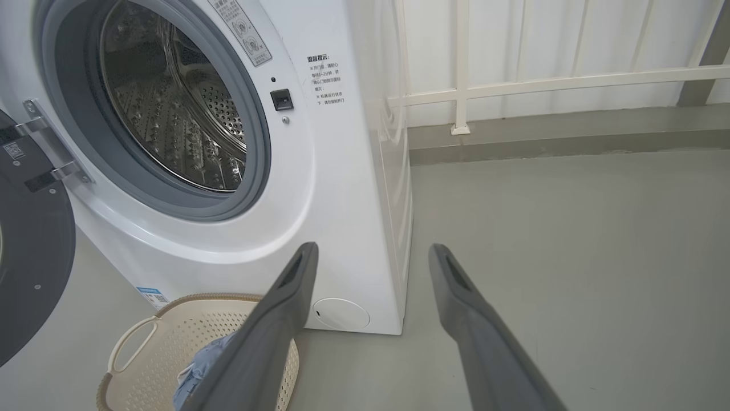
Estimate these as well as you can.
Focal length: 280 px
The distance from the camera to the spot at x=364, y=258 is 41 centimetres.
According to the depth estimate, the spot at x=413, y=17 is 91 centimetres from the camera.
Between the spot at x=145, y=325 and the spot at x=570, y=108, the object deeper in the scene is the spot at x=570, y=108.
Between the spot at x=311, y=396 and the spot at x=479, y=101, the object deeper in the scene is the spot at x=479, y=101.
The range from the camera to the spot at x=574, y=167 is 90 centimetres.
